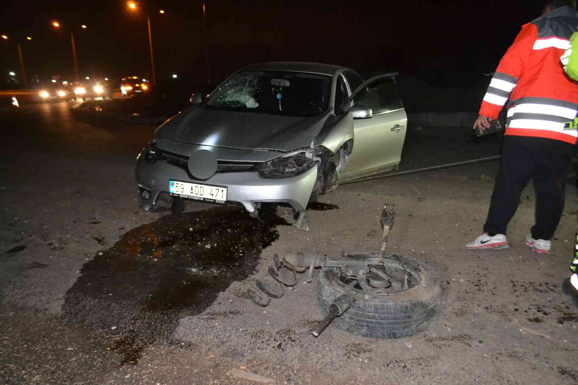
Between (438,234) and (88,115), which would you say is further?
(88,115)

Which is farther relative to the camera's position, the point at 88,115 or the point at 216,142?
the point at 88,115

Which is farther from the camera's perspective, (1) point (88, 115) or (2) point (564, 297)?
(1) point (88, 115)

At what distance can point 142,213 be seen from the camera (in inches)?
201

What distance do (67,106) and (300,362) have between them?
2408 centimetres

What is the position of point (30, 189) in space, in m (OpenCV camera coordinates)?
(-3.54, -0.04, 6.11)

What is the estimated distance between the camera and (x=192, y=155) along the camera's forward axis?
441cm

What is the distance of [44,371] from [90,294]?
90 centimetres

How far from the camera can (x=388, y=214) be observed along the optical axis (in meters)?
3.29

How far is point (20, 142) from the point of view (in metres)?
10.0

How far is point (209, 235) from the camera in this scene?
4.47 meters

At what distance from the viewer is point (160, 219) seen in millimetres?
4910

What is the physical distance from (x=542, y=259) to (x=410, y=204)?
183cm

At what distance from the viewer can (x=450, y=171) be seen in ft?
24.3

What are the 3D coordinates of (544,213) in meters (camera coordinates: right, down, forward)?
(2.24, 0.19, 3.89)

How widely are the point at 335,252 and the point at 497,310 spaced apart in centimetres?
145

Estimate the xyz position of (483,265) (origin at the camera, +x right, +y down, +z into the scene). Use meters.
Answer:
(1.67, 0.63, 3.81)

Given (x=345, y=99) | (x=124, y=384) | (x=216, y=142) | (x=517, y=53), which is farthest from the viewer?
(x=345, y=99)

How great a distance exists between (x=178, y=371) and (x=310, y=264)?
121 centimetres

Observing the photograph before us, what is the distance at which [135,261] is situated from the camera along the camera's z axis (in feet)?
12.8

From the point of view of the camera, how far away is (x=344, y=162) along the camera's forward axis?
206 inches

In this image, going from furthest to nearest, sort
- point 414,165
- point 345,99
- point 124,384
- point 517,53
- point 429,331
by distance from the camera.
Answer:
point 414,165, point 345,99, point 517,53, point 429,331, point 124,384

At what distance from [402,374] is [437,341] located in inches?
17.1
